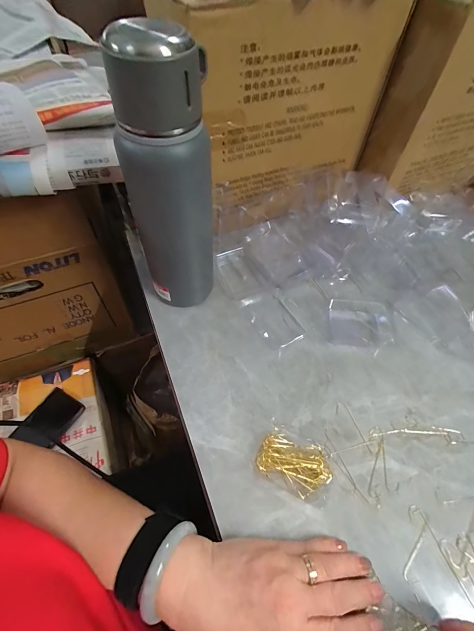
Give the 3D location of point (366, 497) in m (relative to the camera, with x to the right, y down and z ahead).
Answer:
(0.127, 0.178, 0.301)

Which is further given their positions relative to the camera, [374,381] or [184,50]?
[374,381]

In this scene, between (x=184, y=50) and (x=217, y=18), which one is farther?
(x=217, y=18)

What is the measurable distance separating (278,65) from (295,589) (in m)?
0.501

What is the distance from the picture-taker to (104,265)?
53.6cm

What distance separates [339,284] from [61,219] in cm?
41.4

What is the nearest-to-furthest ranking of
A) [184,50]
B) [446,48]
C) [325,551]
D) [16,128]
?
1. [184,50]
2. [325,551]
3. [16,128]
4. [446,48]

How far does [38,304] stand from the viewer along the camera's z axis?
55.0 centimetres

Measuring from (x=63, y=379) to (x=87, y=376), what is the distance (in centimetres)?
4.5

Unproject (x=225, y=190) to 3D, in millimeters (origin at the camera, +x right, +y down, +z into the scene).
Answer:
(-17, -180, 442)

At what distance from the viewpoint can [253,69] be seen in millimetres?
335

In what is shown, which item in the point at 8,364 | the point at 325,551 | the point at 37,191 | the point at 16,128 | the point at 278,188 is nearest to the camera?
the point at 325,551

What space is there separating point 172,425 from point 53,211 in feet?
1.485

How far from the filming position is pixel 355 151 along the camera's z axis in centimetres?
49.5

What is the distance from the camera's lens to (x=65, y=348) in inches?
26.92

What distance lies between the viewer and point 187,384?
14.13 inches

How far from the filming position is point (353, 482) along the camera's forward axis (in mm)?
307

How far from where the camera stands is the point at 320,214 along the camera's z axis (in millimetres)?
448

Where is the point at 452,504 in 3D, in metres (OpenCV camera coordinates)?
(0.211, 0.186, 0.302)

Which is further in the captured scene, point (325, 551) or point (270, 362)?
point (270, 362)

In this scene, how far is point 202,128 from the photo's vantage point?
0.260 metres

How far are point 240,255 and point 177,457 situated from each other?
34.3cm

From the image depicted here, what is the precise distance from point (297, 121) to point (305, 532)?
0.472 meters
